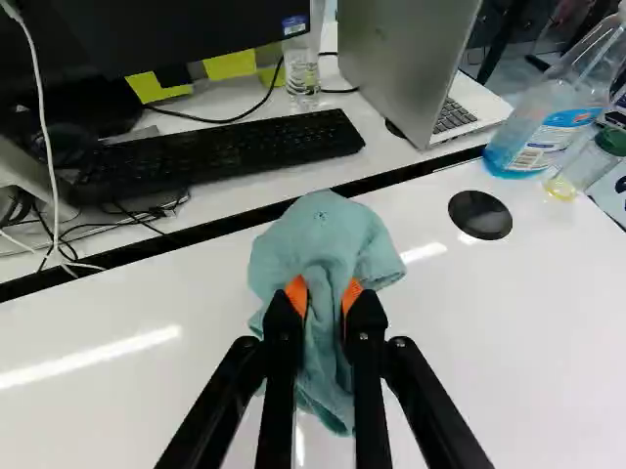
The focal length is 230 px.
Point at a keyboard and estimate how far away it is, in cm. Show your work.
Position in the image: (220, 154)
Endpoints: (77, 178), (355, 128)
Span in the image = √((355 − 77)² + (178 − 128)²) = 282 px
Actual span ≈ 43.4 cm
Distance from the camera = focal length × actual span ÷ span in the image = 230 × 43.4 ÷ 282 = 35.4 cm
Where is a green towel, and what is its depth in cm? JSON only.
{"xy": [319, 233], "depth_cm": 14.0}
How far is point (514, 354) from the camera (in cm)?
25.0
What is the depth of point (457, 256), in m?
0.310
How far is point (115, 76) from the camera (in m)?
0.257
